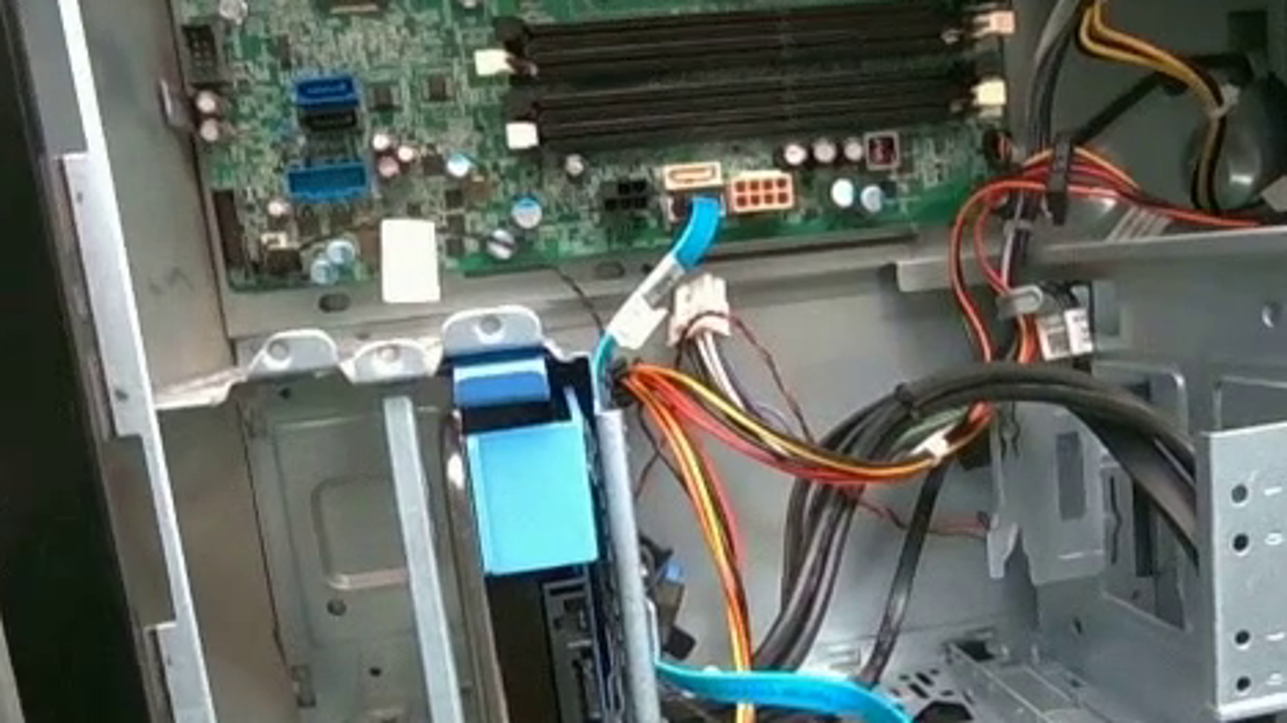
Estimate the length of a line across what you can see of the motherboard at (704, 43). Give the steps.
Actual size ≈ 24.1 cm
Opposite edges: (180, 43), (999, 43)
Apparent size = 999 − 180 = 819 px
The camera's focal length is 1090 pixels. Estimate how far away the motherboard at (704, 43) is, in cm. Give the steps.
Depth = focal length × actual size ÷ apparent size = 1090 × 24.1 ÷ 819 = 32.1 cm
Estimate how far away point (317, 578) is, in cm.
34.8
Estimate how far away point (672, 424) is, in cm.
30.1
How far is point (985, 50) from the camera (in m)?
0.338
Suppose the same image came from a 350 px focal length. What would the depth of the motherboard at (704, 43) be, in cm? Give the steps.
Depth = focal length × actual size ÷ apparent size = 350 × 24.1 ÷ 819 = 10.3 cm
